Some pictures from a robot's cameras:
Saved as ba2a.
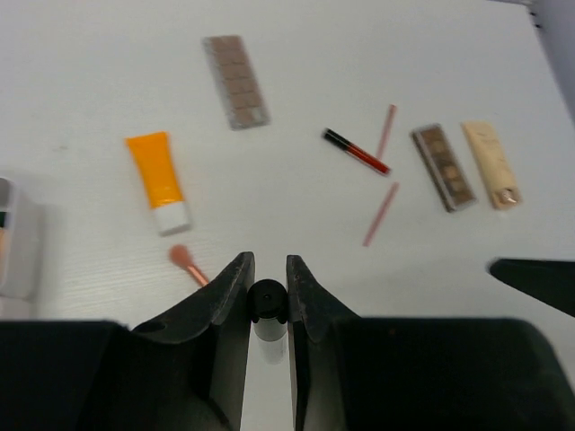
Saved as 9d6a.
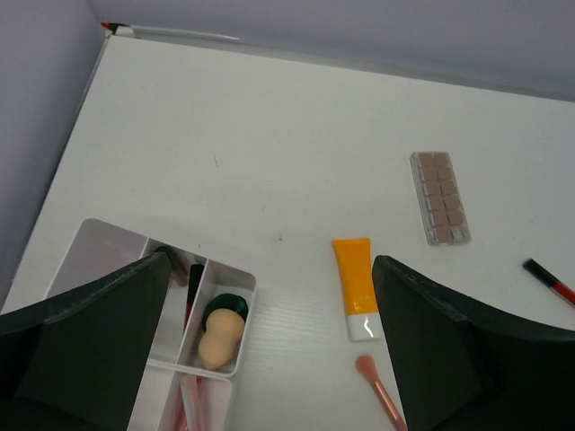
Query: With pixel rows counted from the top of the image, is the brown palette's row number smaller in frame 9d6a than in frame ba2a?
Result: no
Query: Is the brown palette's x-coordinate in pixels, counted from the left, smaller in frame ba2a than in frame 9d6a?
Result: yes
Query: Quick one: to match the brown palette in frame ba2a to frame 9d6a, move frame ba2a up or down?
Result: down
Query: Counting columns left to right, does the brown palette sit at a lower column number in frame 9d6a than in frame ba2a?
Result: no
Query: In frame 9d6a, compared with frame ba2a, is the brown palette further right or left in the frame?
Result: right
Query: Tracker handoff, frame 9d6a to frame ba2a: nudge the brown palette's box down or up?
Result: up
